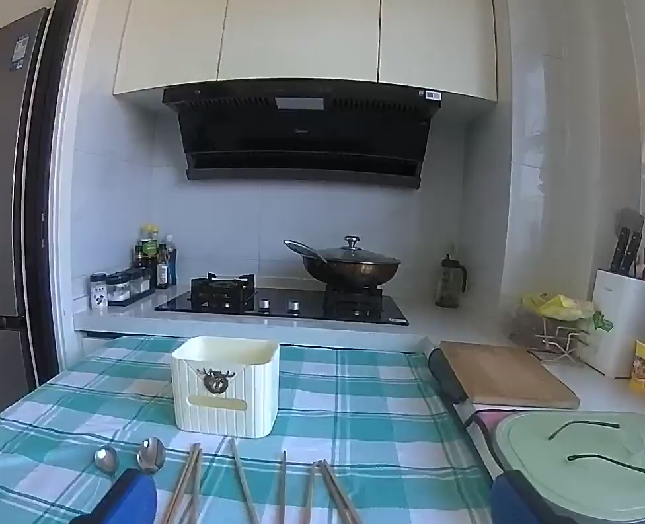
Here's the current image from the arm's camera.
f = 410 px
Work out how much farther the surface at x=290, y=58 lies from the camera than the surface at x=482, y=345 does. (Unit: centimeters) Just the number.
27.3
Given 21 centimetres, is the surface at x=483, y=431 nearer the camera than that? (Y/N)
N
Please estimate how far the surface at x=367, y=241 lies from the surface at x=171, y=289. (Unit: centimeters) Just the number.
78.1
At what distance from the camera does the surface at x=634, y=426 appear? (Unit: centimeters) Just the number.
46.8
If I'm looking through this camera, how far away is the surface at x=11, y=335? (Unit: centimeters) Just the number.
101.4
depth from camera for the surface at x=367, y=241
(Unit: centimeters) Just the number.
159.7
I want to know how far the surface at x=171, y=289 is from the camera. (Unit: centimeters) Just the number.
149.1
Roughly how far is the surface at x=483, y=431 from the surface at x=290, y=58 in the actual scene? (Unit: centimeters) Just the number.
115.5
